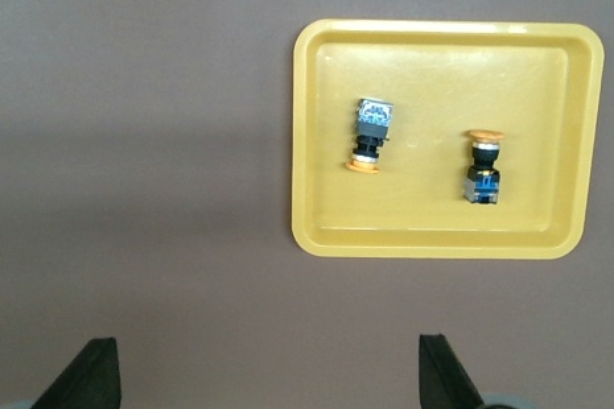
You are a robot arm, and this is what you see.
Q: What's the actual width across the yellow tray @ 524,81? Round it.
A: around 34 cm
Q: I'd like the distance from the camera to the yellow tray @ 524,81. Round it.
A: around 58 cm
